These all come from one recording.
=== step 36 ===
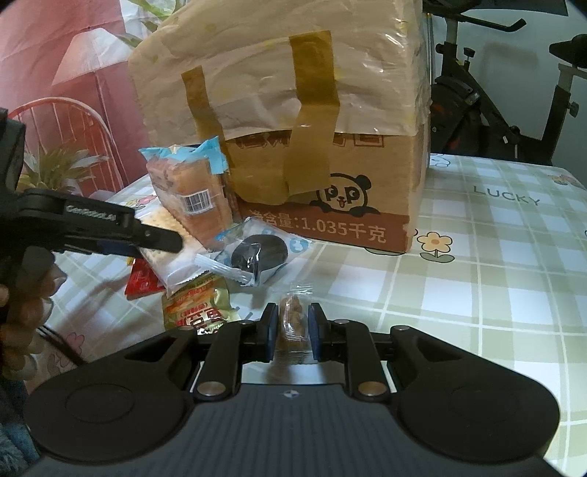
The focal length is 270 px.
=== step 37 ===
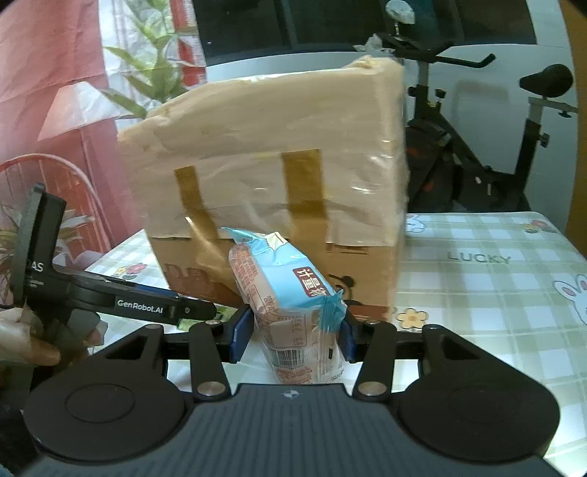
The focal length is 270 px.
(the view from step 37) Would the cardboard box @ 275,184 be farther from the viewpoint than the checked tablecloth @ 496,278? no
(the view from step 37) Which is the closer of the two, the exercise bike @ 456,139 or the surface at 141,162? The surface at 141,162 sits closer.
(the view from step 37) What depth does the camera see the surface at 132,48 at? Roughly 52.6 centimeters from the viewpoint.
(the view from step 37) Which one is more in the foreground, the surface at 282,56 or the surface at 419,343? That's the surface at 419,343.
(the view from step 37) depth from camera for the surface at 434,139 About 105.4 centimeters.
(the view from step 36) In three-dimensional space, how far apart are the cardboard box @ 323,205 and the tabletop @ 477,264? I'd say 13.1 centimeters.
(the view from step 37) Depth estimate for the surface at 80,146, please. It's 47.5 centimeters away.
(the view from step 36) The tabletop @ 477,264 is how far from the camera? About 17.4 centimeters from the camera.
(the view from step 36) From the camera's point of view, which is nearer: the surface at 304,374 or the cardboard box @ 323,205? The closer one is the surface at 304,374.
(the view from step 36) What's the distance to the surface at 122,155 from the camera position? Looks like 56.3 centimeters.
